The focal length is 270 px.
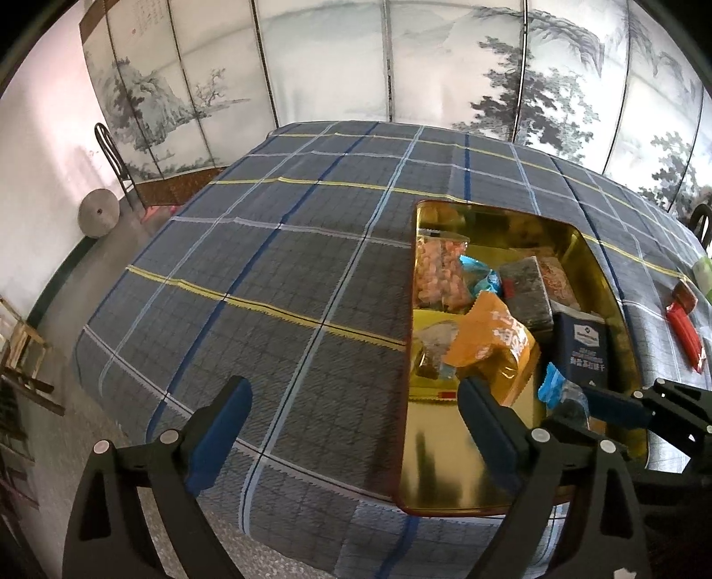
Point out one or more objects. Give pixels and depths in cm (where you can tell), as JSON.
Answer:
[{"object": "orange packet", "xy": [490, 334], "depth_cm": 15.2}, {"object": "gold tin", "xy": [445, 463], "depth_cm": 14.6}, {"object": "dark blue cracker box", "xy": [583, 352], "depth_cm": 15.1}, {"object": "blue sweet packet", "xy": [554, 388], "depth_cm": 10.8}, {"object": "painted screen", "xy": [401, 58]}, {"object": "red packet", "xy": [685, 330]}]

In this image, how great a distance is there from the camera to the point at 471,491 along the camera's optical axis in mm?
132

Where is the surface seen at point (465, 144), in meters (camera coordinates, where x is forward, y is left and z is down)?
(0.453, -0.224, -0.320)

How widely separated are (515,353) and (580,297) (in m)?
0.14

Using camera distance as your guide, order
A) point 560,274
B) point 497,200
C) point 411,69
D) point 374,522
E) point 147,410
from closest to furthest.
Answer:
point 374,522, point 147,410, point 560,274, point 497,200, point 411,69

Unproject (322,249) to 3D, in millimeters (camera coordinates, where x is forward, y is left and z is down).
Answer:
(275, 33, -55)

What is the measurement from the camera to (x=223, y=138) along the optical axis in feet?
3.67

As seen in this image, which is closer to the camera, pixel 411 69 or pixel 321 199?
pixel 321 199

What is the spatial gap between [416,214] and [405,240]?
0.05 metres

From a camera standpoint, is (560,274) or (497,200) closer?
(560,274)

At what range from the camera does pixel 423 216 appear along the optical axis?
0.786 ft

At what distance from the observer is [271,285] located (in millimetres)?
250

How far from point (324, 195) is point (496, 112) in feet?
2.94

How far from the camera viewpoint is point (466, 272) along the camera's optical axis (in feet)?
0.69

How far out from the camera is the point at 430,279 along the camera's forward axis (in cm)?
21.2

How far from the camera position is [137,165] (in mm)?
1317

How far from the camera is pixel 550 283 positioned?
19.9 centimetres

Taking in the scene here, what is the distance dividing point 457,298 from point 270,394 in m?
0.16
